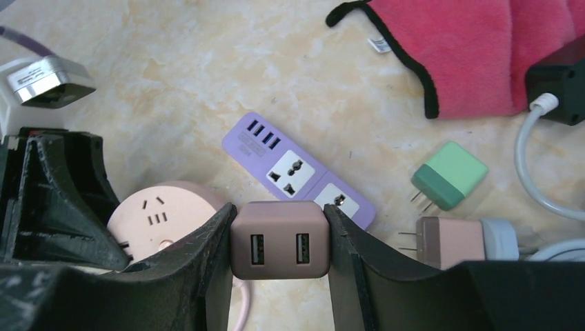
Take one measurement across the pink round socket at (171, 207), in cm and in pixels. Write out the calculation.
Physical span ≈ 8.4 cm
Edges: (116, 239), (204, 189)
Apparent span = √((204 - 116)² + (239 - 189)²) = 101 px
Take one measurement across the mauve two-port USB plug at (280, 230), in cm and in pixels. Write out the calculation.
Physical span ≈ 3.4 cm
Edges: (280, 201), (280, 278)
Apparent span = 278 - 201 = 77 px
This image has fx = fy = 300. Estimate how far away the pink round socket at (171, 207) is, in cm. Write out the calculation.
Distance = focal length · physical span / apparent span = 300 · 8.4 / 101 = 25.0 cm
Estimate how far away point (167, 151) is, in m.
0.343
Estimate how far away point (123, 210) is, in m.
0.248
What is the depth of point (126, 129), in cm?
36.6
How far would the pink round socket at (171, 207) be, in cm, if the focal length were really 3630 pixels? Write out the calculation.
Distance = focal length · physical span / apparent span = 3630 · 8.4 / 101 = 301.9 cm
